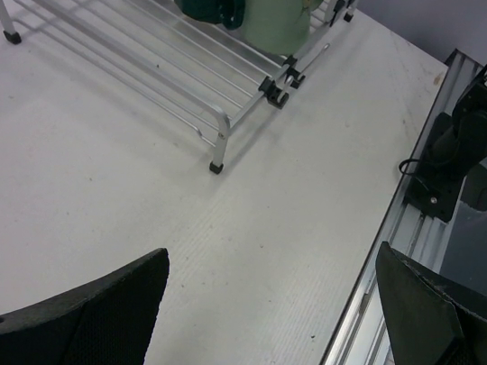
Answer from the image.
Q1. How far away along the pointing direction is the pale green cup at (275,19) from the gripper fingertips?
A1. Roughly 389 millimetres ahead of the tips.

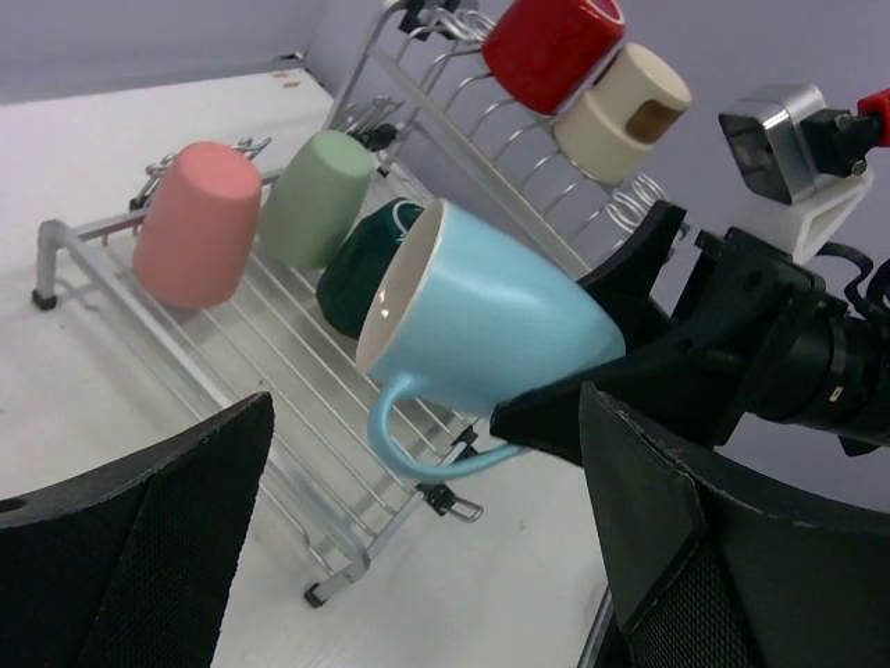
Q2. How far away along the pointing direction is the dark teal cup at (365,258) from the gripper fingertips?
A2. Roughly 251 millimetres ahead of the tips.

